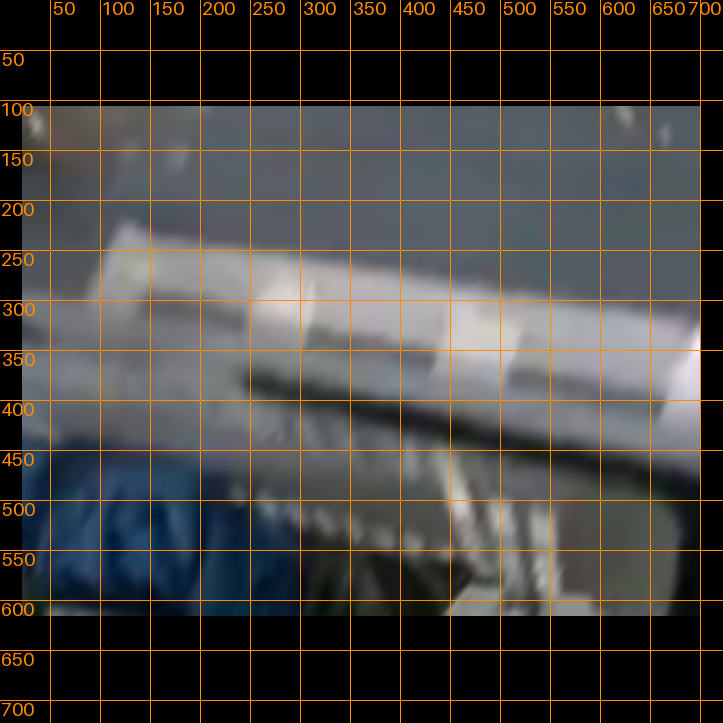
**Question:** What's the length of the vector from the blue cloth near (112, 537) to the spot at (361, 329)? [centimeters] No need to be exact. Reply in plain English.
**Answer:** Looks like 20 centimeters.

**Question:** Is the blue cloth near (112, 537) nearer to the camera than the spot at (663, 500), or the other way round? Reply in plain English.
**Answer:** The nearer one is the spot at (663, 500).

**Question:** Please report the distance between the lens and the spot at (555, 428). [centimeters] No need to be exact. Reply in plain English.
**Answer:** Depth: 29 centimeters.

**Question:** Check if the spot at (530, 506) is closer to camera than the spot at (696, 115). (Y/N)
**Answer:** Y

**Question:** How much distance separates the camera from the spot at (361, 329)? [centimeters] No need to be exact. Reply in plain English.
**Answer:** 57 centimeters, roughly.

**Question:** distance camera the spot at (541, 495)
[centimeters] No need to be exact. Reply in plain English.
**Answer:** That's 34 centimeters.

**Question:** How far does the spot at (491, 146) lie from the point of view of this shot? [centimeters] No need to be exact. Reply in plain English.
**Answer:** I'd estimate 60 centimeters.

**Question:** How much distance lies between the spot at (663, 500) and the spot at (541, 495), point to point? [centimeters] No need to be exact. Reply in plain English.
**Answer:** Estimated: 5 centimeters.

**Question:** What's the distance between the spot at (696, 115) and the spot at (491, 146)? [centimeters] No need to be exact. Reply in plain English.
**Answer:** 11 centimeters or so.

